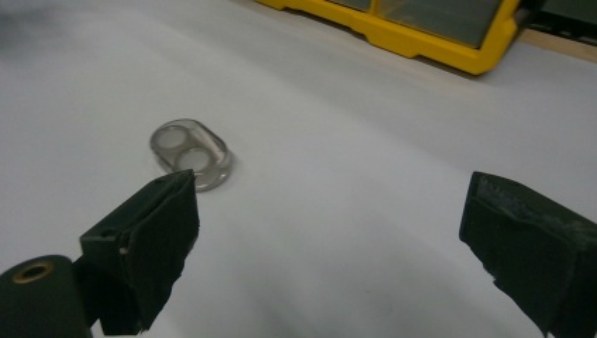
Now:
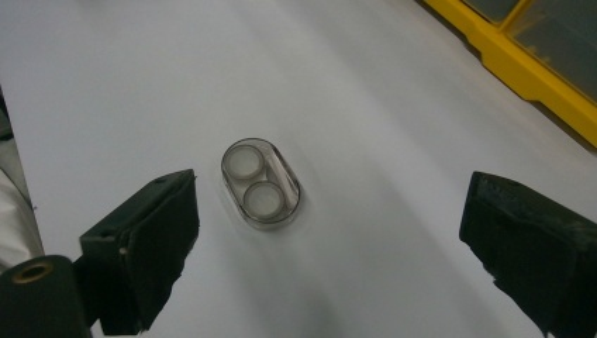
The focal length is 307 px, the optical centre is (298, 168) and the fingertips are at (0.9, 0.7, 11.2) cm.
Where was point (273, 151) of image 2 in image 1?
[199, 126]
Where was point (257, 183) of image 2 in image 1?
[186, 150]
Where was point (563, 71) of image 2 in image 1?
[428, 27]
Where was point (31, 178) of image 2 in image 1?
out of view
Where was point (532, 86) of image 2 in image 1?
[412, 45]
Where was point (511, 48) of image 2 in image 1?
[386, 23]
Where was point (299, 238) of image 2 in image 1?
[236, 195]
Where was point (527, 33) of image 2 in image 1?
[394, 12]
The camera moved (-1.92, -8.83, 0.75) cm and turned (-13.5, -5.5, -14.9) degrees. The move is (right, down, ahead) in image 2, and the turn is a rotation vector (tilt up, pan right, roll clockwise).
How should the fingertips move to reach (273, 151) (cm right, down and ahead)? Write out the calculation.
In image 1: (199, 126)
Lens distortion: small
Without the rotation = (199, 126) rotated by (13.5, 5.5, 14.9) degrees = (249, 29)
Disparity in y = 29 - 151 = -122 px
Pixels from centre = 29 - 168 = -139 px
Depth = (focal length · move down - pixels from centre · move ahead) / disparity = (307 · (-8.83) - (-139) · 0.75) / (-122) = (-2710.81 - (-104.25)) / (-122) = -2606.56 / (-122) = 21.4 cm
Right of the camera = (x - centre x) · depth / focal length = (273 - 298) · 21.4 / 307 = -1.7 cm
Down from the camera = (y - centre y) · depth / focal length = (151 - 168) · 21.4 / 307 = -1.2 cm
From the fingertips = (right, down, depth) - fingertips = (-1.7, -1.2, 21.4) - (0.9, 0.7, 11.2) = (-2.6, -1.9, 10.2) cm
Is that point where the fingertips would close? no
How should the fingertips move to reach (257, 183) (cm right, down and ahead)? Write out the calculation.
In image 1: (186, 150)
Lens distortion: small
Without the rotation = (186, 150) rotated by (13.5, 5.5, 14.9) degrees = (231, 52)
Disparity in y = 52 - 183 = -131 px
Pixels from centre = 52 - 168 = -116 px
Depth = (focal length · move down - pixels from centre · move ahead) / disparity = (307 · (-8.83) - (-116) · 0.75) / (-131) = (-2710.81 - (-87)) / (-131) = -2623.81 / (-131) = 20.0 cm
Right of the camera = (x - centre x) · depth / focal length = (257 - 298) · 20.0 / 307 = -2.7 cm
Down from the camera = (y - centre y) · depth / focal length = (183 - 168) · 20.0 / 307 = 1.0 cm
From the fingertips = (right, down, depth) - fingertips = (-2.7, 1.0, 20.0) - (0.9, 0.7, 11.2) = (-3.6, 0.3, 8.8) cm
Is that point where the fingertips would close? no
